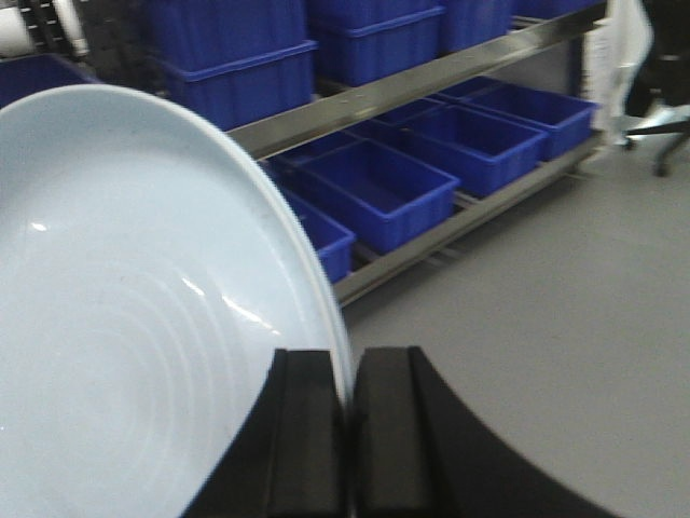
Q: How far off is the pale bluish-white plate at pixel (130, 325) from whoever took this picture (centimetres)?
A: 18.8 cm
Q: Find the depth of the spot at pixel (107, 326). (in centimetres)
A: 19.1 cm
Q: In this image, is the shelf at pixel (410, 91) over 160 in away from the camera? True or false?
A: False
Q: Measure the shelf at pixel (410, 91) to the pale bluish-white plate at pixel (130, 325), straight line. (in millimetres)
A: 1596 mm
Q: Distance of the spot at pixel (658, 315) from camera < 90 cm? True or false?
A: False
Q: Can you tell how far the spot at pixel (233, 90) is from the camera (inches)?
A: 50.8 in
